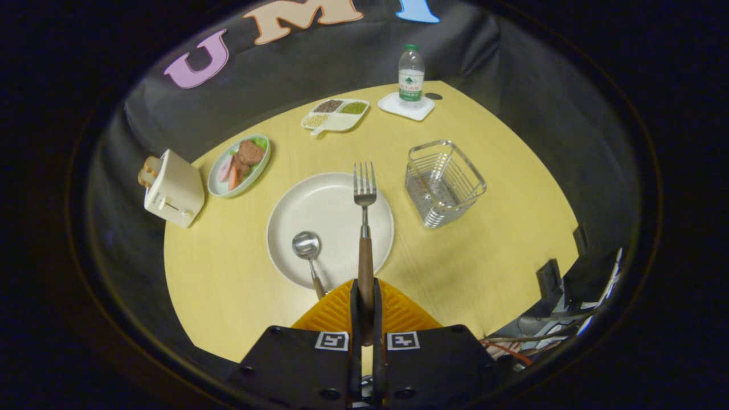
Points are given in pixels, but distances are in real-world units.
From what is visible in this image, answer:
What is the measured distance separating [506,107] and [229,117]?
4.246 ft

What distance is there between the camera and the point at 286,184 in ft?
1.15

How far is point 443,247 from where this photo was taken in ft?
0.87

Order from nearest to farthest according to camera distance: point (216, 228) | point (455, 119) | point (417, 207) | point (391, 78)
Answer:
point (417, 207)
point (216, 228)
point (455, 119)
point (391, 78)

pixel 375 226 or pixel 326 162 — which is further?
pixel 326 162

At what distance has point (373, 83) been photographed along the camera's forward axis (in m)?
0.60

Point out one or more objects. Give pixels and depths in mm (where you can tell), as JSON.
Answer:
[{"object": "pale yellow wooden desk", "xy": [478, 250], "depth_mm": 256}, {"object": "steel fork", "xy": [364, 228]}]

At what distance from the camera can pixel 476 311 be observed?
211mm

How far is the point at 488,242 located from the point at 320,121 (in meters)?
0.49

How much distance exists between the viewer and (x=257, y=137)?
0.40 m

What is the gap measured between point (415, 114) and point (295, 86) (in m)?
0.49

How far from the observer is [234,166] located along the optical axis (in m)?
0.35

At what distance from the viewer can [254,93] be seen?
45.8cm

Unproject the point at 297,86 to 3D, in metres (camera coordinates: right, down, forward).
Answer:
(-0.272, -0.553, 0.513)

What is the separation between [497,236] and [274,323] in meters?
0.41

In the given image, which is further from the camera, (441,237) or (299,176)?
(299,176)

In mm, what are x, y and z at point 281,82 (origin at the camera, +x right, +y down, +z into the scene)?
(-324, -554, 468)

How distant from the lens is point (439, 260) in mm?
258
